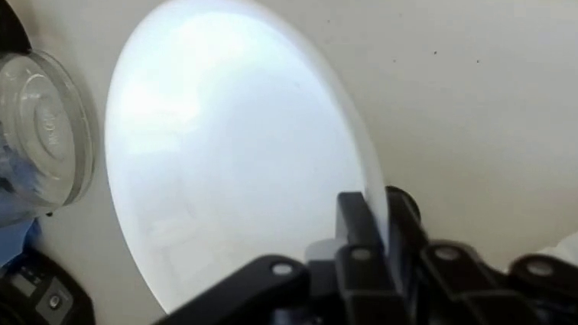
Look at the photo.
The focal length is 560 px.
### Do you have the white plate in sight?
yep

